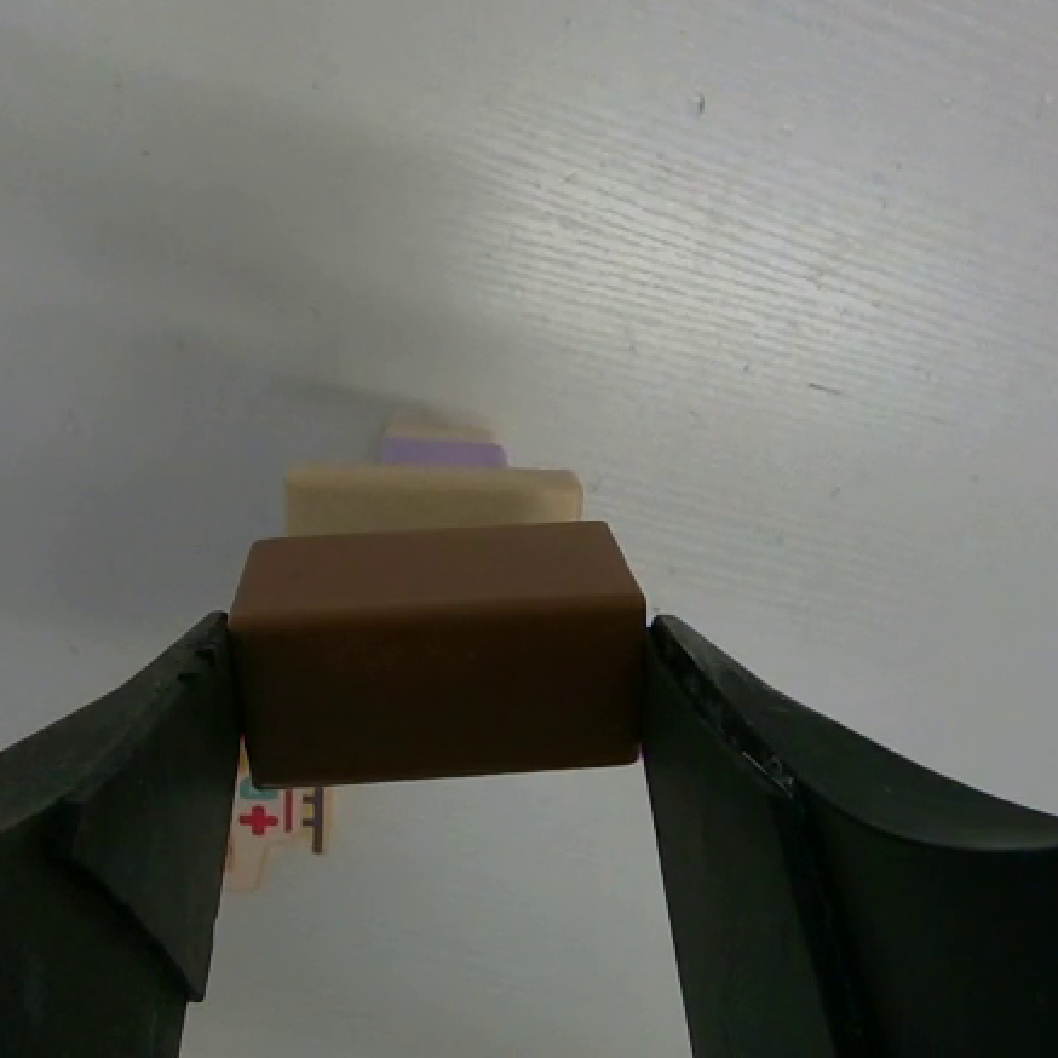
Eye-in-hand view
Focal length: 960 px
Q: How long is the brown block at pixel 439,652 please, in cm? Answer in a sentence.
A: The estimated length of the brown block at pixel 439,652 is 5.7 cm.
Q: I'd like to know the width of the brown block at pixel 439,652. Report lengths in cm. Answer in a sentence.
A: The span of the brown block at pixel 439,652 from edge to edge is 3.8 cm.
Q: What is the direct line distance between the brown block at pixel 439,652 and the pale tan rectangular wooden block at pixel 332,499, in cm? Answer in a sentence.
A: The actual distance between the brown block at pixel 439,652 and the pale tan rectangular wooden block at pixel 332,499 is close to 6.2 cm.
